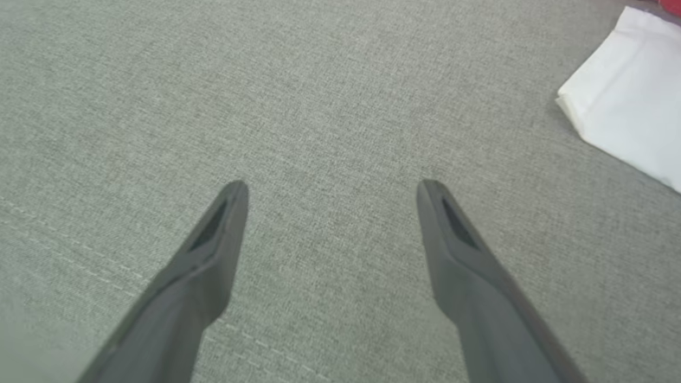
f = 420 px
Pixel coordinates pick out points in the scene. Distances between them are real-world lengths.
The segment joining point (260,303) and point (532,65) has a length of 193 millimetres.
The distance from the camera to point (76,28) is 221 millimetres.
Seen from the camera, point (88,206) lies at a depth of 176 millimetres.
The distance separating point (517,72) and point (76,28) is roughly 245 millimetres.
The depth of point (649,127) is 211 millimetres.
